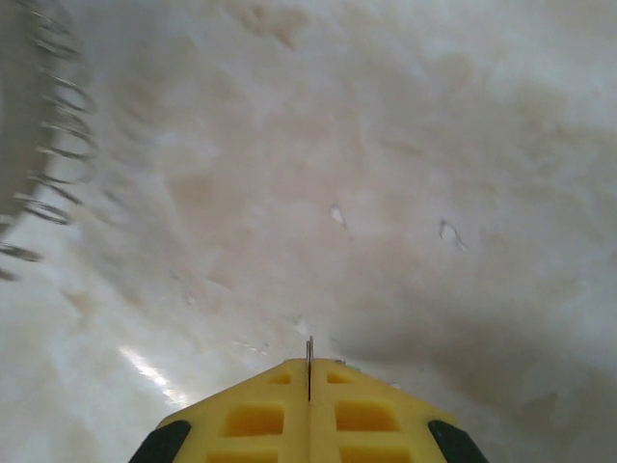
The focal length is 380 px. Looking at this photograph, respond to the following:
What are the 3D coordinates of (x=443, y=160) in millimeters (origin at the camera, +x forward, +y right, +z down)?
(181, 65, -36)

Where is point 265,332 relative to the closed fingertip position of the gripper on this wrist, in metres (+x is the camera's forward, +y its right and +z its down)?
(0.077, -0.020, 0.008)

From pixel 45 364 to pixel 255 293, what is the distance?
0.111 metres

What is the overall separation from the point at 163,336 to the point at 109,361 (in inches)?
1.14

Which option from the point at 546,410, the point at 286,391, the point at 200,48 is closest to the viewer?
the point at 286,391

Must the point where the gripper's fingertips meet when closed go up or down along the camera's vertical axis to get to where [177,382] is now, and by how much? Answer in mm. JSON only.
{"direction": "down", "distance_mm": 31}

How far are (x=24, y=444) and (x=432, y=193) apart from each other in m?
0.222

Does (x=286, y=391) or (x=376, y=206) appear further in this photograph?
(x=376, y=206)

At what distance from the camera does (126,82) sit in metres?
0.231

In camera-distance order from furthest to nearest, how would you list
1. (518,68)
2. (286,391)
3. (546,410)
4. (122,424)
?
(518,68), (122,424), (546,410), (286,391)

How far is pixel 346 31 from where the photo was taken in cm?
21.4

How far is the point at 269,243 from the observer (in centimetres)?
18.3

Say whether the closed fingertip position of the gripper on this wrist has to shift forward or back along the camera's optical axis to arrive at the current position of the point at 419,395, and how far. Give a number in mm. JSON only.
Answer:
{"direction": "forward", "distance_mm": 59}

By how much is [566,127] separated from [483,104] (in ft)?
0.126

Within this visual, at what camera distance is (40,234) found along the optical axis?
8.17 inches

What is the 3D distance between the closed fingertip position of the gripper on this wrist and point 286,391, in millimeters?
20

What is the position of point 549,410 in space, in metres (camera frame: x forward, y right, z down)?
(0.143, 0.092, 0.067)

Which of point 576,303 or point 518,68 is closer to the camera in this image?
point 576,303

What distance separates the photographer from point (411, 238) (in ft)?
0.566

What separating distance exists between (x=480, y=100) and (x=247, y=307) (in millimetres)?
152

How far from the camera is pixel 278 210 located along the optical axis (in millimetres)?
188

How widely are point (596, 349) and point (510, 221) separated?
0.060m

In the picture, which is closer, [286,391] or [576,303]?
[286,391]

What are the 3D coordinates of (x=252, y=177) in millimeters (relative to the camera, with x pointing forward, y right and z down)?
(196, -29, -30)

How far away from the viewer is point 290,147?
0.198 metres

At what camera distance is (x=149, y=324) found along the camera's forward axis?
0.594 ft

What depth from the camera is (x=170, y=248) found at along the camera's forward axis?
0.192m
